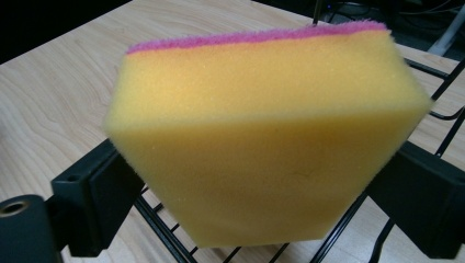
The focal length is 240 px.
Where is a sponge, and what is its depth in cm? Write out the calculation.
Location: (260, 119)
Endpoints: (118, 150), (416, 123)
Apparent size = sqrt((416 - 118)^2 + (150 - 123)^2) = 299 px
Real size: about 5.9 cm
Distance = focal length * real size / apparent size = 240 * 5.9 / 299 = 4.7 cm
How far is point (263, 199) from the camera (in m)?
0.071
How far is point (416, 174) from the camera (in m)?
0.068
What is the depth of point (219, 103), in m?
0.045
